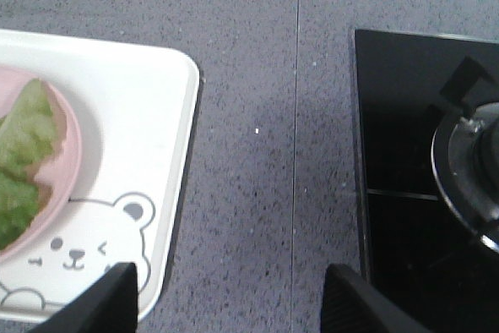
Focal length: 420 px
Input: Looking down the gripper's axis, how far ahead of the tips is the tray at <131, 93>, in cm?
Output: 30.1 cm
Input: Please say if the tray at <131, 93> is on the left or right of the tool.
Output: left
